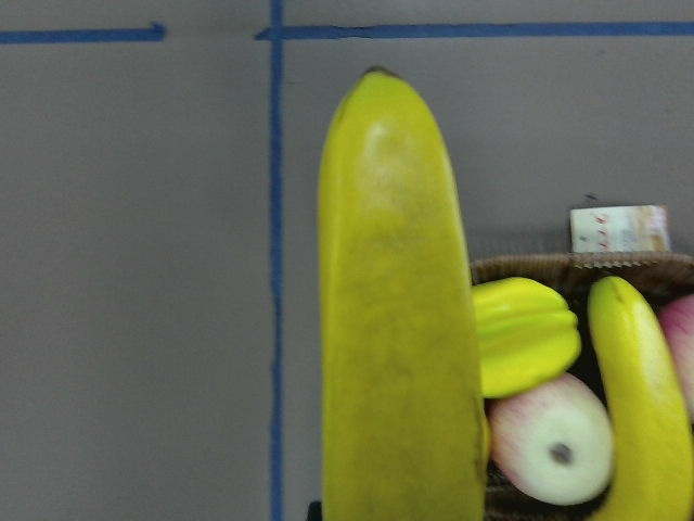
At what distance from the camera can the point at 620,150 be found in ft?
1.236

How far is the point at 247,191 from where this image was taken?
1.347 ft

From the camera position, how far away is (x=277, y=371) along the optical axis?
409mm

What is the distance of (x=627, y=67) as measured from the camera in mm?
376

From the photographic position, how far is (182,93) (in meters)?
0.416

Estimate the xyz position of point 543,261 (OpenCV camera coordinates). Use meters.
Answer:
(0.127, 0.001, 0.325)

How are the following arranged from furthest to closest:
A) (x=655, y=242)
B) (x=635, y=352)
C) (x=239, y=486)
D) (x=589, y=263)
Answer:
(x=239, y=486) → (x=655, y=242) → (x=589, y=263) → (x=635, y=352)

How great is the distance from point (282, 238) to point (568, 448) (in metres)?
0.250

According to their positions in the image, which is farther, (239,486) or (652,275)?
(239,486)

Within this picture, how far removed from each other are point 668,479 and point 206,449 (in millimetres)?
329

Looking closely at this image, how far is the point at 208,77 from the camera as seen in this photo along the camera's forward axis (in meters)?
0.414

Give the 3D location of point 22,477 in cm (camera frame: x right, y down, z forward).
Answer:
(-28.6, 19.1, 43.7)

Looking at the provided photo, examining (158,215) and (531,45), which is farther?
(158,215)

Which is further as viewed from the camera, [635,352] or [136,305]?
[136,305]

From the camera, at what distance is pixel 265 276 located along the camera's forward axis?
409 millimetres

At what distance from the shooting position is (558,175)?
1.253 ft

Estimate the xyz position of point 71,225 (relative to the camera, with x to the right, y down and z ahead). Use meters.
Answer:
(-0.237, -0.029, 0.429)

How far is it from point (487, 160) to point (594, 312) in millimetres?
140

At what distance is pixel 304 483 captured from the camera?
0.405 m

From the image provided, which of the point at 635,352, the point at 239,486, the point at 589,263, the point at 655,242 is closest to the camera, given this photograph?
the point at 635,352

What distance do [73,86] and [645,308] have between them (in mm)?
468

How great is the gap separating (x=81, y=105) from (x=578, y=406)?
444mm

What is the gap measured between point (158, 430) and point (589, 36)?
1.525 feet
